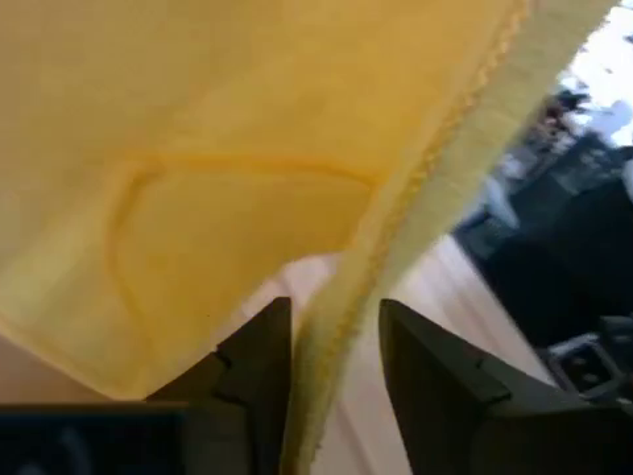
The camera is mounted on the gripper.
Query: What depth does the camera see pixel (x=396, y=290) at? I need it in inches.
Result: Somewhere near 13.6in.
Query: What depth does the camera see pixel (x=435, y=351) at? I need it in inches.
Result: Somewhere near 2.9in.
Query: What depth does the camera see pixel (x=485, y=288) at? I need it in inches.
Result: Somewhere near 19.4in.
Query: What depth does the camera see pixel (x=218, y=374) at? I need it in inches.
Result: Somewhere near 2.6in.
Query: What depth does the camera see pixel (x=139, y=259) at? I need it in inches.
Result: Somewhere near 5.4in.
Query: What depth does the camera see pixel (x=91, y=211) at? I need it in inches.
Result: Somewhere near 5.5in.
